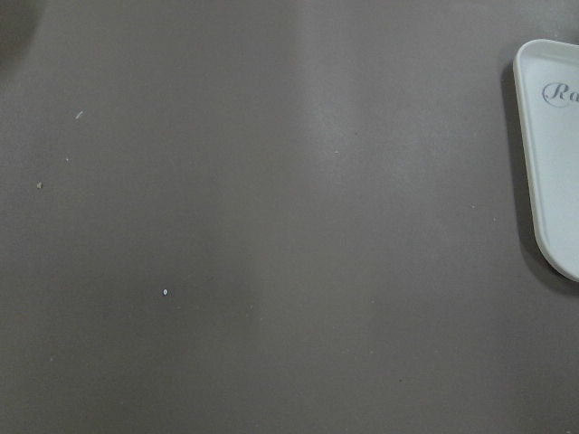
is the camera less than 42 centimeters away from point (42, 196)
yep
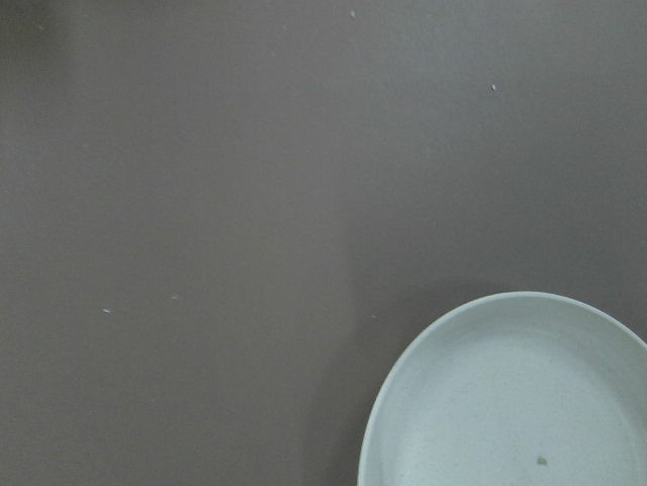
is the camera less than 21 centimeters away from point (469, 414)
nope
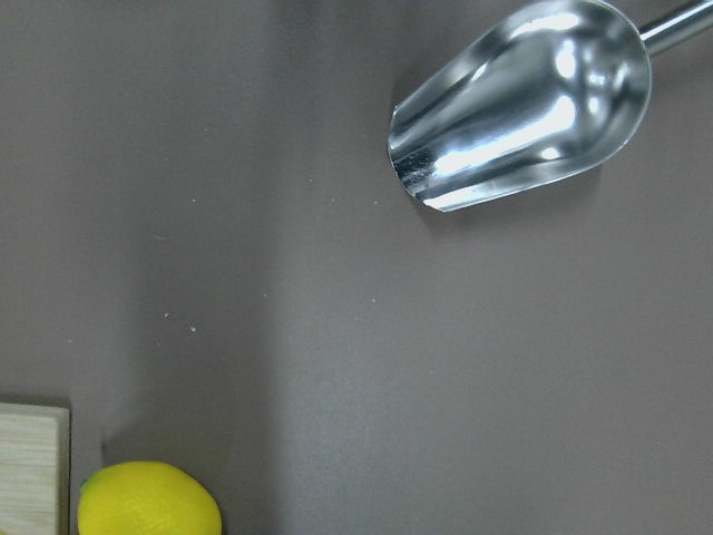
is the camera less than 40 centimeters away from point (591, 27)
yep
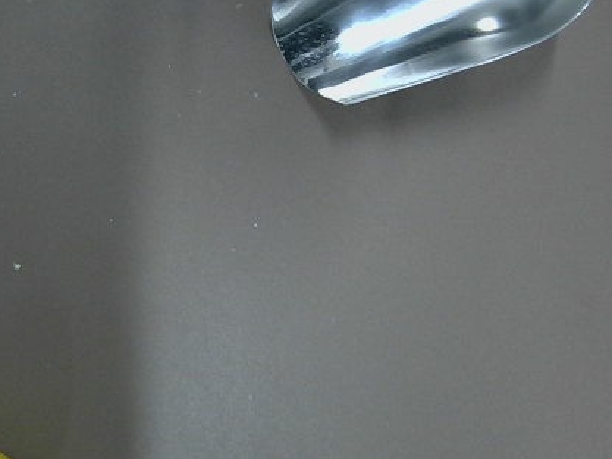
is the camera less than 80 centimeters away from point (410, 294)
yep
